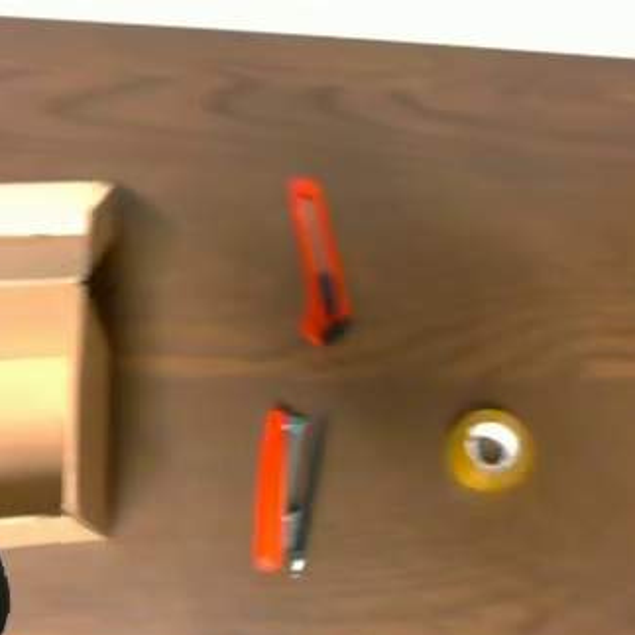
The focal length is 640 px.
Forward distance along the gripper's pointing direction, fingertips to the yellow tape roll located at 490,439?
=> Roughly 12.8 inches
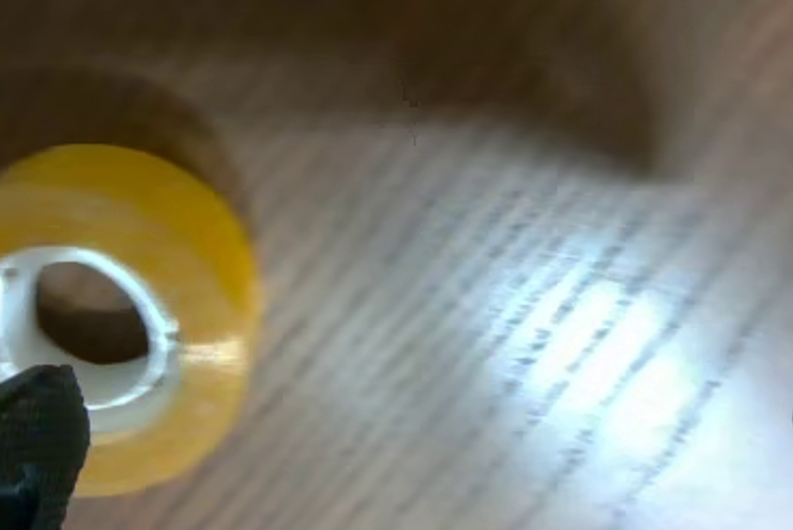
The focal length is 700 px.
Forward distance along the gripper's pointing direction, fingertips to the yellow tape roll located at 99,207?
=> Roughly 0.6 inches
